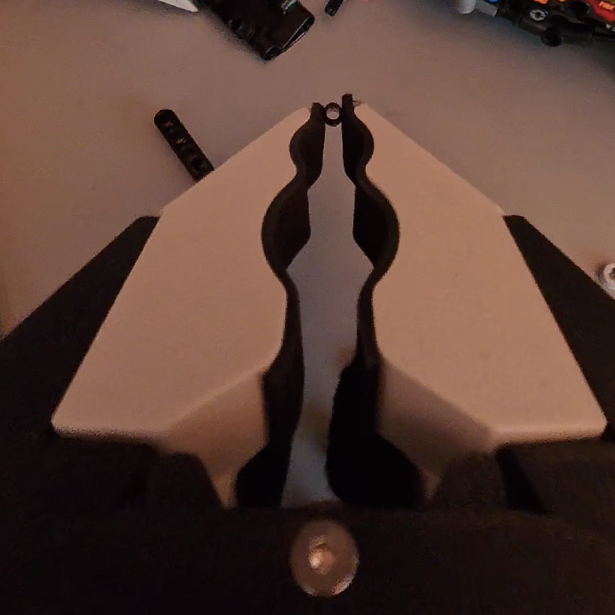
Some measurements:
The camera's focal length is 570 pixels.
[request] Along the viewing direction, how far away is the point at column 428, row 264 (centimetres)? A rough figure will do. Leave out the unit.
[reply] 9
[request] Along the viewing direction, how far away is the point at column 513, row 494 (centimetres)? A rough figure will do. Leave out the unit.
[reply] 7
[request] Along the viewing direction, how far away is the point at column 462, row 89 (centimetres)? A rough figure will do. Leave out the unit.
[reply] 19
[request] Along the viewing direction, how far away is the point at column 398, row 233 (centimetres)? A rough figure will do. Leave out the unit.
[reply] 9
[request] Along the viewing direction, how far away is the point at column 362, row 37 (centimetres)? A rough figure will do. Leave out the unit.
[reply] 19
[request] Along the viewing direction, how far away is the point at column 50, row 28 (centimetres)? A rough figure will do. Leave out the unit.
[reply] 20
